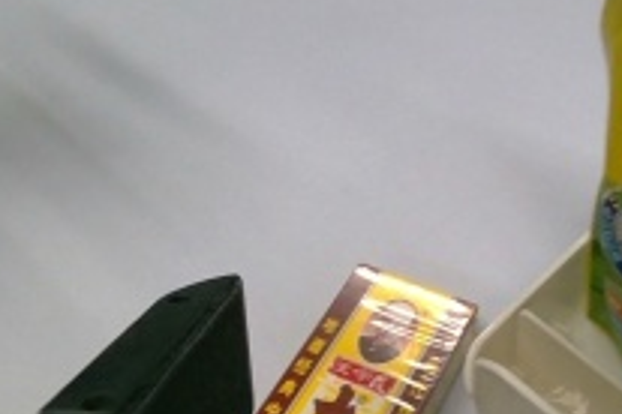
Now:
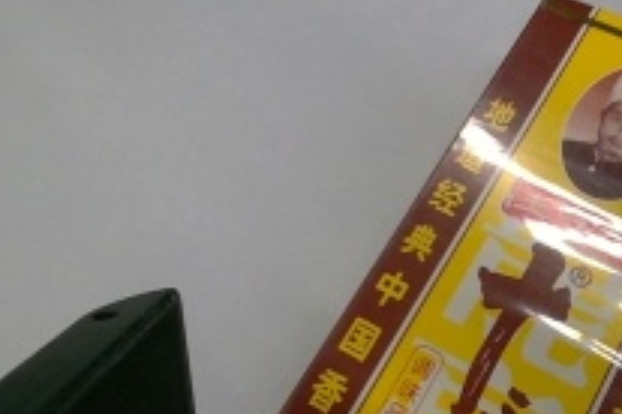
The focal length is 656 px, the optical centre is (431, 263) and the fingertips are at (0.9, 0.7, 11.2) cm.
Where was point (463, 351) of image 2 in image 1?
out of view
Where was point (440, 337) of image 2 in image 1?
out of view
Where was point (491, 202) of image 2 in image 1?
[322, 367]
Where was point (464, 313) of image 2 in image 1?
out of view
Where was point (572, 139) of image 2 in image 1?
[364, 335]
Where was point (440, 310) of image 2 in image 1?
out of view
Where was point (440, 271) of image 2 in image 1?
[296, 401]
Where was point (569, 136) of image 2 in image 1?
[362, 334]
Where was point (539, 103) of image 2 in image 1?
[350, 319]
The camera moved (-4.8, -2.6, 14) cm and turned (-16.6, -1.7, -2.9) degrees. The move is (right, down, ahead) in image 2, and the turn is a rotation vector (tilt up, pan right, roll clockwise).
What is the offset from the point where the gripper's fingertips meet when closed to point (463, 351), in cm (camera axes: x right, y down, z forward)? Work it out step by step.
Same point in image 1: out of view, so can't triangulate
Depth ≈ 11.6 cm
Right of the camera = (x - centre x) · depth / focal length = (463 - 431) · 11.6 / 656 = 0.6 cm
Down from the camera = (y - centre y) · depth / focal length = (351 - 263) · 11.6 / 656 = 1.6 cm
From the fingertips = (right, down, depth) - fingertips = (0.6, 1.6, 11.6) - (0.9, 0.7, 11.2) = (-0.3, 0.9, 0.4) cm
Would the fingertips close on that exact spot? yes
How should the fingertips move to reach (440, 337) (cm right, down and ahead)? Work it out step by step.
Same point in image 1: out of view, so can't triangulate
Depth ≈ 11.8 cm
Right of the camera = (x - centre x) · depth / focal length = (440 - 431) · 11.8 / 656 = 0.2 cm
Down from the camera = (y - centre y) · depth / focal length = (337 - 263) · 11.8 / 656 = 1.3 cm
From the fingertips = (right, down, depth) - fingertips = (0.2, 1.3, 11.8) - (0.9, 0.7, 11.2) = (-0.7, 0.6, 0.6) cm
Would the fingertips close on that exact spot? yes
